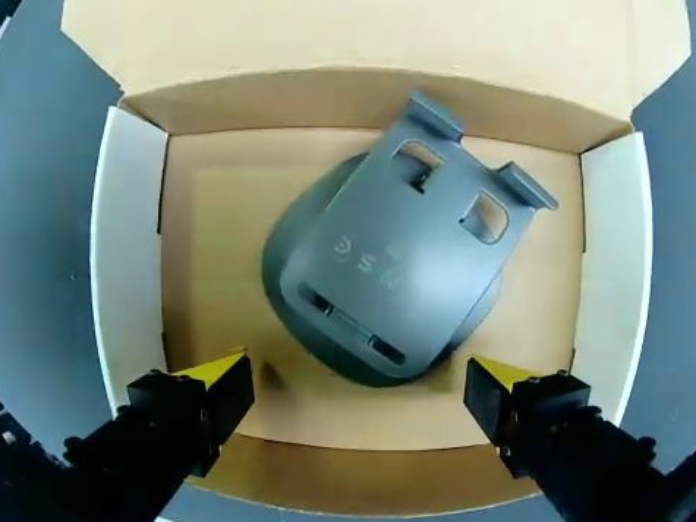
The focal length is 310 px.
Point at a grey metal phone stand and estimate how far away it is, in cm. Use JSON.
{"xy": [384, 260], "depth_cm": 9.2}
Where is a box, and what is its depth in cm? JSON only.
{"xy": [333, 44], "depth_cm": 6.9}
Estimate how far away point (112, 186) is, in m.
0.086
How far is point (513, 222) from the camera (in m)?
0.091
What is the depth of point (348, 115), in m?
0.101
